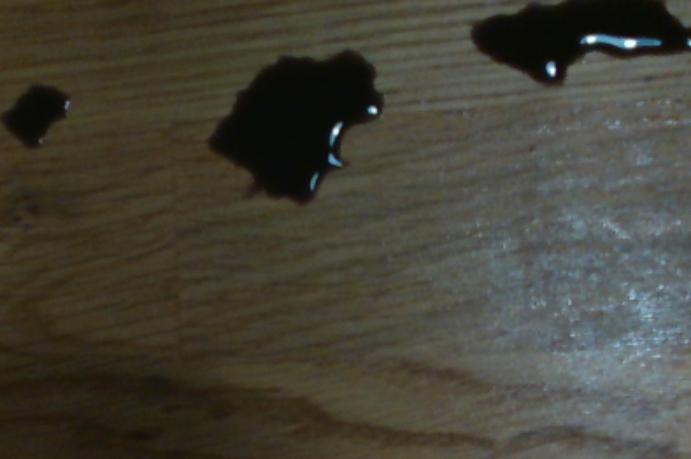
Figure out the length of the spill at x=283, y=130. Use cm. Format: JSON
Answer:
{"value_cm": 3.4}
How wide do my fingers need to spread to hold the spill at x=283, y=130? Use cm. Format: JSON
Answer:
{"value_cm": 2.4}
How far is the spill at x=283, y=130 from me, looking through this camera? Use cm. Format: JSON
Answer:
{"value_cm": 22.6}
